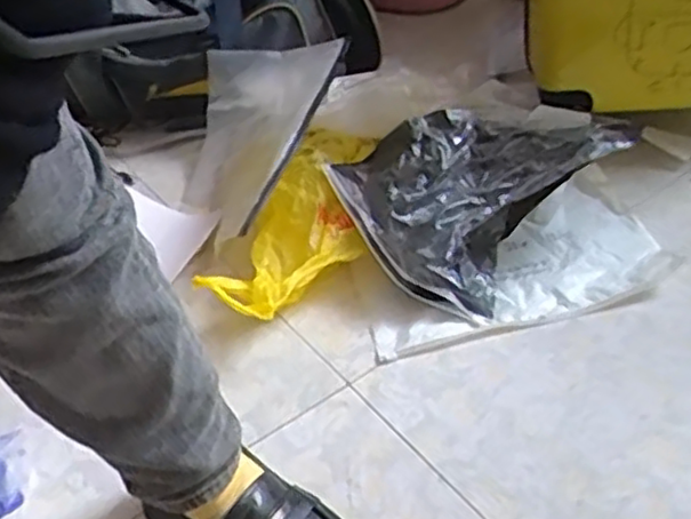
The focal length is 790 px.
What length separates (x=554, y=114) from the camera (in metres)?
1.095

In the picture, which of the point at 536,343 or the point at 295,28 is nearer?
the point at 536,343

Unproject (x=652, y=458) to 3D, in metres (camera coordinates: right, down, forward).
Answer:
(0.286, 0.185, 0.720)

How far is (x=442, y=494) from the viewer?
2.326 ft

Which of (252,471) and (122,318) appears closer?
(122,318)

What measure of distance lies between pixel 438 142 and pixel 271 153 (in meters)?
0.205

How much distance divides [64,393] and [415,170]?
1.686 ft

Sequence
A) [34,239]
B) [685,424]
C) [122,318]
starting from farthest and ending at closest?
[685,424] > [122,318] > [34,239]

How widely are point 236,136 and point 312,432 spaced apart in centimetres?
45.8

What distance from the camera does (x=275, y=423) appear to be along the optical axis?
779 mm

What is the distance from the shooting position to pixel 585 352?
2.743 ft

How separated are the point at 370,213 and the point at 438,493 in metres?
0.329

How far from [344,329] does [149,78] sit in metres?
0.532

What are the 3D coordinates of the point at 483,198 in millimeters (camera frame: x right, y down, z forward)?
(159, -70, 899)

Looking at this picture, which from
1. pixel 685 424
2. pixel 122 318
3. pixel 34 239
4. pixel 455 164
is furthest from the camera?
pixel 455 164

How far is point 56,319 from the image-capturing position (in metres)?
0.432

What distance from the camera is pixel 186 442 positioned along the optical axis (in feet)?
1.827

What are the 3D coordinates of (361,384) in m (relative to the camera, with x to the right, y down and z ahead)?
(0.016, 0.128, 0.806)

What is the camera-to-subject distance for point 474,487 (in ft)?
2.331

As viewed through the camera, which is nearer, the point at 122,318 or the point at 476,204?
the point at 122,318

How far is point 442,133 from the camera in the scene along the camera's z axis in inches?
36.55

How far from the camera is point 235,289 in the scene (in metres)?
0.840

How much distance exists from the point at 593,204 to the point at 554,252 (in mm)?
134
